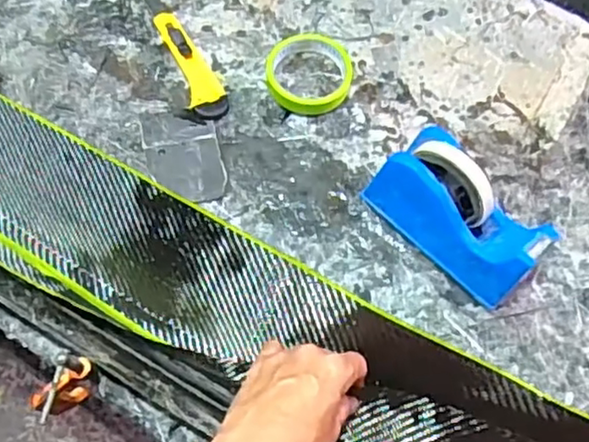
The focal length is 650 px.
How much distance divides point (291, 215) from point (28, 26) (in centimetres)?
36.5

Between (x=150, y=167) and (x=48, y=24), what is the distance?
0.719ft

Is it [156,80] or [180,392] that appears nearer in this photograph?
[180,392]

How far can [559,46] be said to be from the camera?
736 mm

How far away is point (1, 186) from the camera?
0.574 metres

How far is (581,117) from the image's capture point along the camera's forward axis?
71.1 cm

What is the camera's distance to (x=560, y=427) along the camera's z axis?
1.542 ft

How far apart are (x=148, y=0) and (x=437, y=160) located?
0.390 m

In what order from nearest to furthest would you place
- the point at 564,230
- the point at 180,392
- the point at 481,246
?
1. the point at 180,392
2. the point at 481,246
3. the point at 564,230

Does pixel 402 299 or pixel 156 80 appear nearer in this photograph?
pixel 402 299

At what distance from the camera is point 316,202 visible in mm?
642

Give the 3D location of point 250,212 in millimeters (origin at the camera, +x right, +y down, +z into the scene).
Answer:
(-43, -9, 633)

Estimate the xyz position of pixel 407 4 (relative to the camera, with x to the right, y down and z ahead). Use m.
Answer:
(0.128, -0.246, 0.744)

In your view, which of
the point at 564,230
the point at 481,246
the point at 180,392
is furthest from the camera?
the point at 564,230

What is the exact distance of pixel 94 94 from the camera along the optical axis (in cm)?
67.4

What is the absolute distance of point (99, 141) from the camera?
650 mm

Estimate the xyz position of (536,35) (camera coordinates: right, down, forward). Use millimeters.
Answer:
(268, -207, 740)

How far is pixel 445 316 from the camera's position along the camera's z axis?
0.608 metres

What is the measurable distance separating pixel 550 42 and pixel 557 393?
1.258 ft

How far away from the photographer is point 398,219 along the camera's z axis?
621 mm

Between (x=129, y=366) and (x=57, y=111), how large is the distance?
0.970 ft

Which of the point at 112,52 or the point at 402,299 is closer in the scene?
the point at 402,299

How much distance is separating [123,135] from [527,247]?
1.303ft
